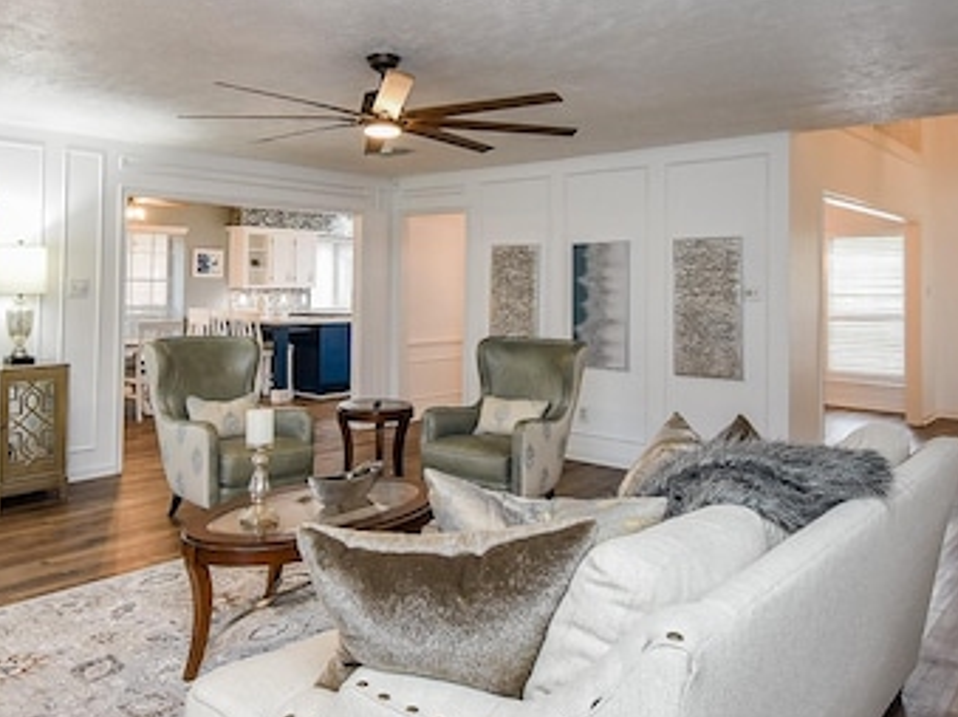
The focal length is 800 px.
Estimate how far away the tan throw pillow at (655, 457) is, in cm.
230.8
